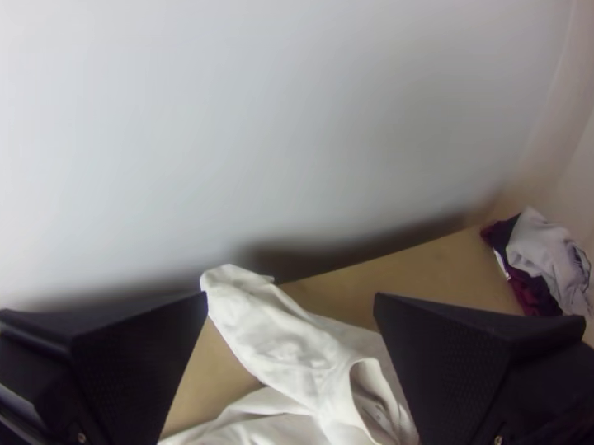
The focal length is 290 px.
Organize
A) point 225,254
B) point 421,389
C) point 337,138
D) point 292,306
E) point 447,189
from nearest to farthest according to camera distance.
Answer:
1. point 421,389
2. point 292,306
3. point 337,138
4. point 225,254
5. point 447,189

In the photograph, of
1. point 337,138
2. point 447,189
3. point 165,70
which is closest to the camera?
point 165,70

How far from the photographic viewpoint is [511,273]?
19.17 inches

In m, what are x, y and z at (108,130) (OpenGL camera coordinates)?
(-0.233, 0.116, -0.284)

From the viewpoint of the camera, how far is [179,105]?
0.31 meters

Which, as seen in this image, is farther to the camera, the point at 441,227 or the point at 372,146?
the point at 441,227

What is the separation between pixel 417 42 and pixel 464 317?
0.45 metres

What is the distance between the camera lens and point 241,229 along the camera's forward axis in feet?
1.61

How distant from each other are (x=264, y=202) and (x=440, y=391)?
1.395 feet

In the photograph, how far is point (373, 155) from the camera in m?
0.49

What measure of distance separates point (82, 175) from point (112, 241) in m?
0.13

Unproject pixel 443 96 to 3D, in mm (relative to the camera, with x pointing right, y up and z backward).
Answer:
(278, 239, -451)

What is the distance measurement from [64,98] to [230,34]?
214mm

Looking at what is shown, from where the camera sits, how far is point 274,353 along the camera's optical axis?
1.028 ft

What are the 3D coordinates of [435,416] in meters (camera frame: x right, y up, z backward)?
(0.041, -0.056, -0.061)

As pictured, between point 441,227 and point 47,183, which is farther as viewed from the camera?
point 441,227

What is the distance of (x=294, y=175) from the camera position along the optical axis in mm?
453

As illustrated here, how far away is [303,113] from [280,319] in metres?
0.28

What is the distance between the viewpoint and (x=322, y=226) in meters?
0.57

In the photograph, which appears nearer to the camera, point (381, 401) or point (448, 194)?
point (381, 401)

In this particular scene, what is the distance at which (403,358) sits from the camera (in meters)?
0.08

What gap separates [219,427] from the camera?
26.6 cm

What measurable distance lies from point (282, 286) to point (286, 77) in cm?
30.3
